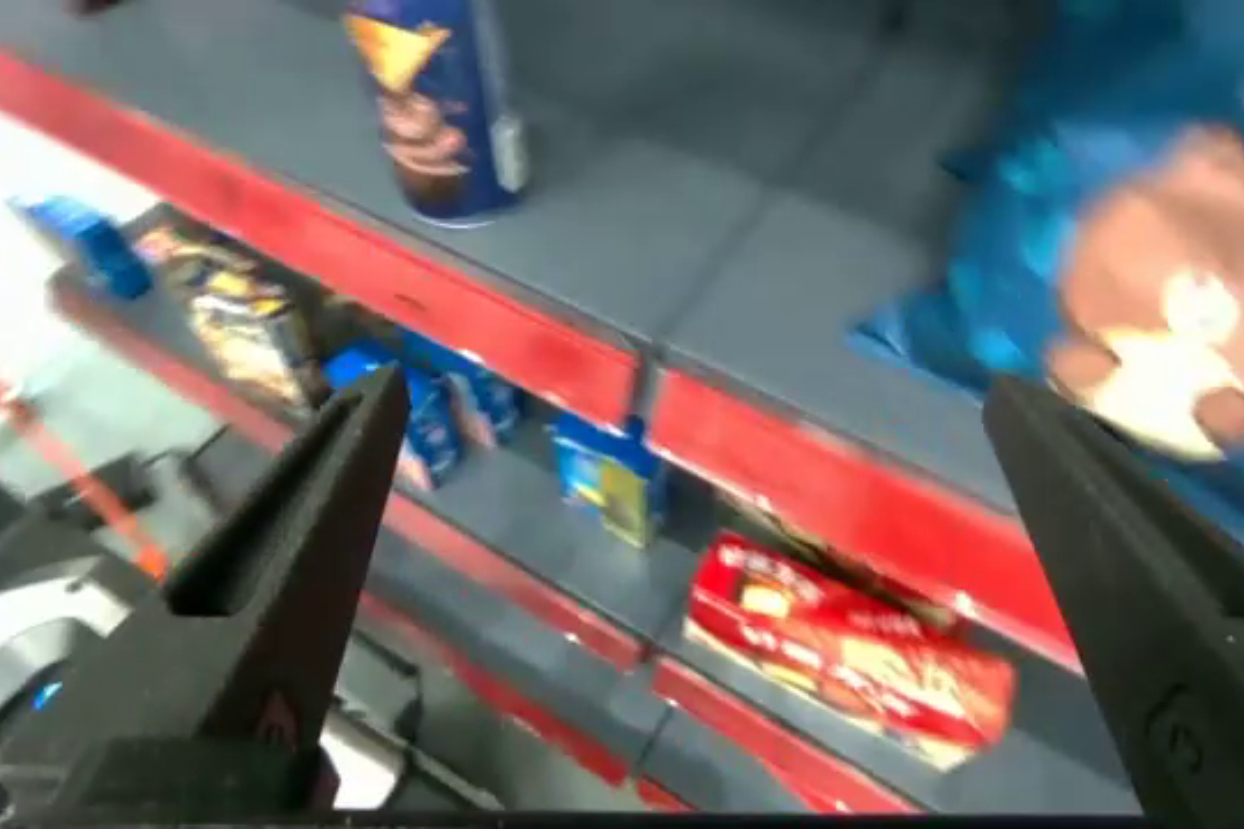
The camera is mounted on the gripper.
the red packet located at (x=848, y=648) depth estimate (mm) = 556
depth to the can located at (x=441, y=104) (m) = 0.32
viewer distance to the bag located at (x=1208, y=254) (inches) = 9
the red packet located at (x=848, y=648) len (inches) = 9
